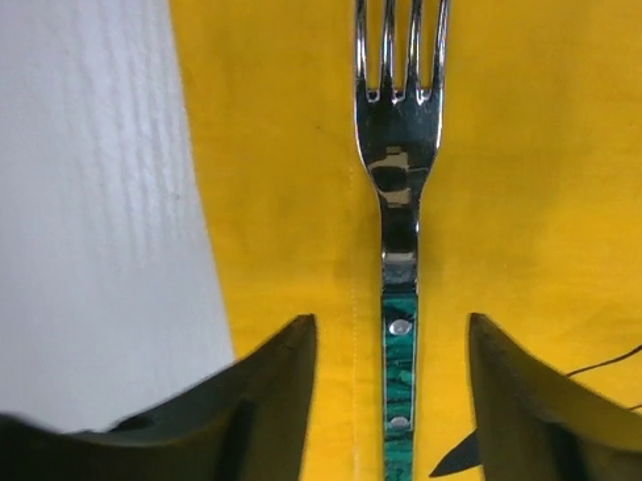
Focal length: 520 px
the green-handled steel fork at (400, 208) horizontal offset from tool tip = right by 0.1 inches
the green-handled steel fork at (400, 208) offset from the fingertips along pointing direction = 1.1 inches
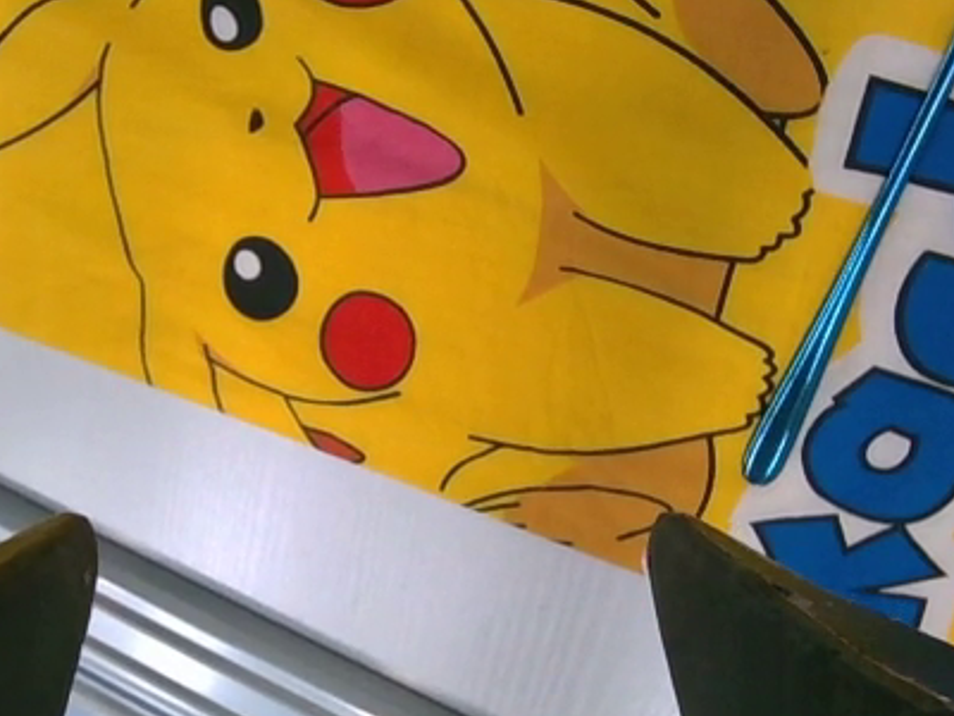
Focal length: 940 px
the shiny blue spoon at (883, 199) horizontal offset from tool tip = right by 4.9 inches
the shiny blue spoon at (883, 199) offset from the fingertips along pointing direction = 4.0 inches
